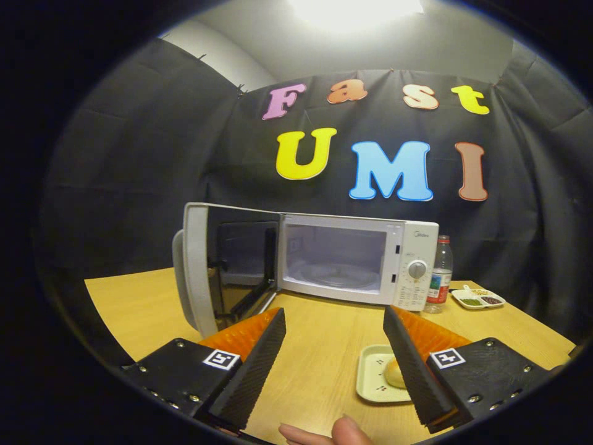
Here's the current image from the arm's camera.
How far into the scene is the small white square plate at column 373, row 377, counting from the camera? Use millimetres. 175 mm.
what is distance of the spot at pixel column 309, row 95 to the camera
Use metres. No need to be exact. 0.96 m.
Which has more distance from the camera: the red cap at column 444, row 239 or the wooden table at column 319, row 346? The red cap.
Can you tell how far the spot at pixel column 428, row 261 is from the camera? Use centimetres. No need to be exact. 35 cm.
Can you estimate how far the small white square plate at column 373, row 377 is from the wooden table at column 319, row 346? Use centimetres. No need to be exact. 11 cm.
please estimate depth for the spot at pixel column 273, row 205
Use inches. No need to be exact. 38 in.
